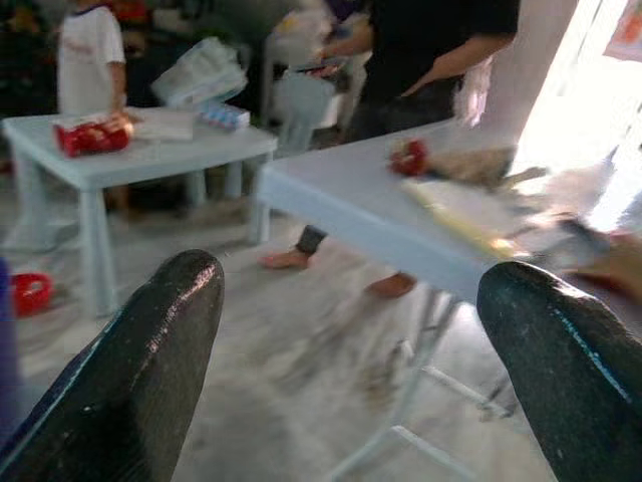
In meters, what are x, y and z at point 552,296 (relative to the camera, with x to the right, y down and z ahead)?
(0.044, 0.011, 0.078)

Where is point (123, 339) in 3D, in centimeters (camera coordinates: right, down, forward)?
(-3.2, 1.6, 6.4)

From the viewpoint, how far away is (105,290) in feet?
3.842

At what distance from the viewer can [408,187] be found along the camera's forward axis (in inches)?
19.01

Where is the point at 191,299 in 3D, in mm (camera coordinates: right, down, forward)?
(-26, 11, 79)

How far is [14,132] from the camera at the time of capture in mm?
1182

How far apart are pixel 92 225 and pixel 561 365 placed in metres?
1.193

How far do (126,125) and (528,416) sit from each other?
126.0 centimetres

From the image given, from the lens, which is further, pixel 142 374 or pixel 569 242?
pixel 569 242

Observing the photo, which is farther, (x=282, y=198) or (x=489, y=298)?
(x=282, y=198)

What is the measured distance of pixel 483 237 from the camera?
40.2 cm

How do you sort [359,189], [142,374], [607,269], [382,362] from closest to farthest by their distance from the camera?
1. [142,374]
2. [607,269]
3. [359,189]
4. [382,362]

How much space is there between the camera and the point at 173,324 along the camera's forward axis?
0.070 m

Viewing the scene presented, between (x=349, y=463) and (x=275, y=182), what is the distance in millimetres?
696

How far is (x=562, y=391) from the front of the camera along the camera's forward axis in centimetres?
7.0

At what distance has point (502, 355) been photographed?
3.65 inches

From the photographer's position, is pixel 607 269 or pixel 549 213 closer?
pixel 607 269

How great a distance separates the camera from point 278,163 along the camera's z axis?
50.3 centimetres

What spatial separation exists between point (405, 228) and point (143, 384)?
36.4 centimetres

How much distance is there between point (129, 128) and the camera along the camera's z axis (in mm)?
1139

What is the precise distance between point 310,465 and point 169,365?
0.990 meters

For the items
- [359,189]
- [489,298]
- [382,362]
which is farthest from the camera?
[382,362]

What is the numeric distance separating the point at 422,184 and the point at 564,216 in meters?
0.186
